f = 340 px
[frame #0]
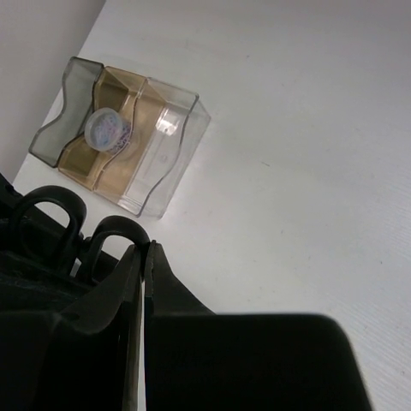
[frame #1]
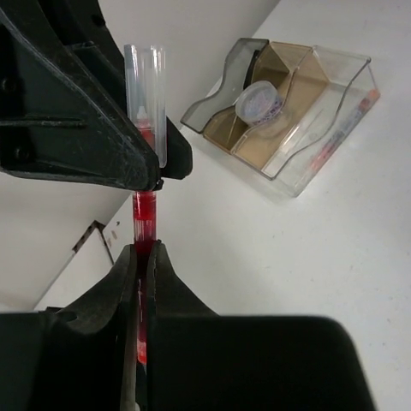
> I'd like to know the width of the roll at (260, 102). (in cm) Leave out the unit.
5.9
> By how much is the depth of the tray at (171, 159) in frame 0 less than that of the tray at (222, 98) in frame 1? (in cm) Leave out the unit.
8.1
